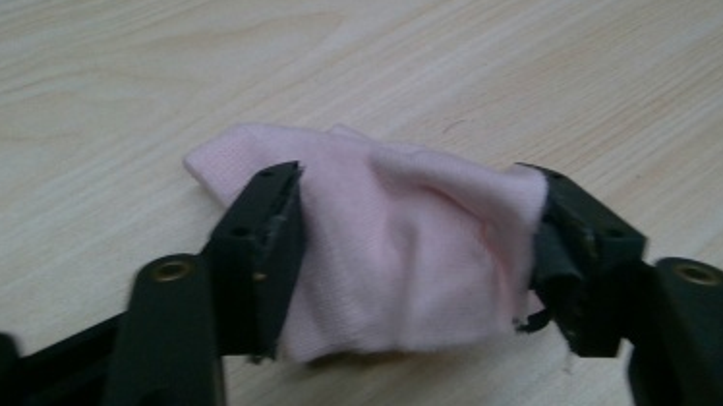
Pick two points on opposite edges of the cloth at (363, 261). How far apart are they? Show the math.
Physical span ≈ 4.5 cm
Opposite edges: (361, 350), (366, 137)
Span in the image = √((366 - 361)² + (350 - 137)²) = 213 px
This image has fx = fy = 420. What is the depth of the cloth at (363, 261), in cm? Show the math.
Distance from the camera = focal length · physical span / span in the image = 420 · 4.5 / 213 = 8.9 cm
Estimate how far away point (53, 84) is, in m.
0.135
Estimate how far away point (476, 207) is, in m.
0.081
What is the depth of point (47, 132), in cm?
12.8
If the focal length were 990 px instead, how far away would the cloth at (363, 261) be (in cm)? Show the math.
Distance from the camera = focal length · physical span / span in the image = 990 · 4.5 / 213 = 20.9 cm
